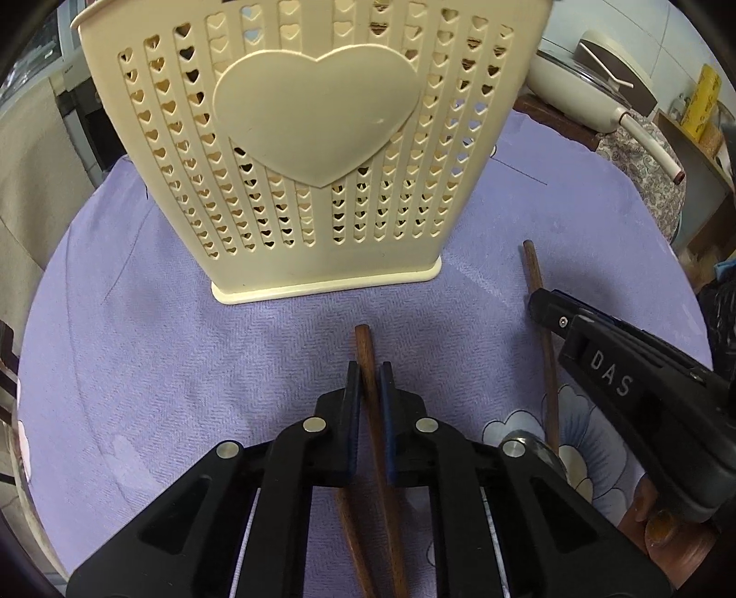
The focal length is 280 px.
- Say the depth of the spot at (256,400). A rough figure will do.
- 12 centimetres.
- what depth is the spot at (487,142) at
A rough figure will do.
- 8 centimetres.
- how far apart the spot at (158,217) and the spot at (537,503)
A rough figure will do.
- 26 centimetres.
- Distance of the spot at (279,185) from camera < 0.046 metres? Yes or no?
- No.
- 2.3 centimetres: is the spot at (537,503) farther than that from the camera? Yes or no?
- Yes.
